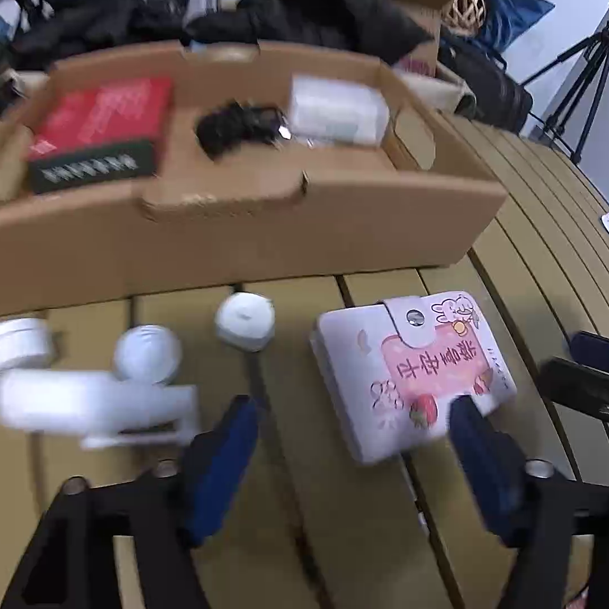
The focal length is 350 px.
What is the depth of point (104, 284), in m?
0.14
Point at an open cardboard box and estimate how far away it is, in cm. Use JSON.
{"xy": [221, 246], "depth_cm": 14.7}
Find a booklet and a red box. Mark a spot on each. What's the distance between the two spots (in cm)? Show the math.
Booklet: pixel (412, 369), depth ≈ 16.3 cm
Red box: pixel (101, 128), depth ≈ 16.1 cm
Difference in the image plane ≈ 24.9 cm
Depth difference = 16.3 - 16.1 = 0.2 cm
Distance = √(difference in the image plane² + depth difference²) = √(24.9² + 0.2²) = 24.9 cm
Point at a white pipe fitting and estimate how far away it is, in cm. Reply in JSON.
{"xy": [87, 397], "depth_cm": 10.2}
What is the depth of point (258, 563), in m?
0.11
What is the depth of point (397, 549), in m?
0.13
